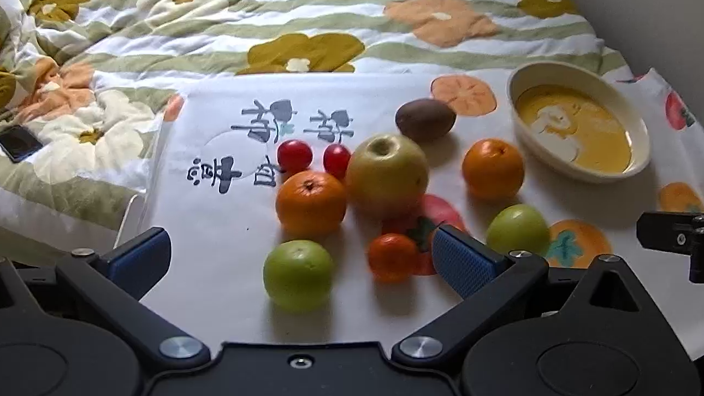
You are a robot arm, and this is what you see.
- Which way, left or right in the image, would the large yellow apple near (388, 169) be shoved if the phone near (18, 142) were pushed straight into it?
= right
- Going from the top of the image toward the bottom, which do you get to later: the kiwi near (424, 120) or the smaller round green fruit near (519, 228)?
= the smaller round green fruit
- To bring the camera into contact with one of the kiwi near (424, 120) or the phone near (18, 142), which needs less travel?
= the kiwi
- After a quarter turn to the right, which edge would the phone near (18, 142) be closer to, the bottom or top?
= top
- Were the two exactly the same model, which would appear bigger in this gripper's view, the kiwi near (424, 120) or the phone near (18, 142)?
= the kiwi
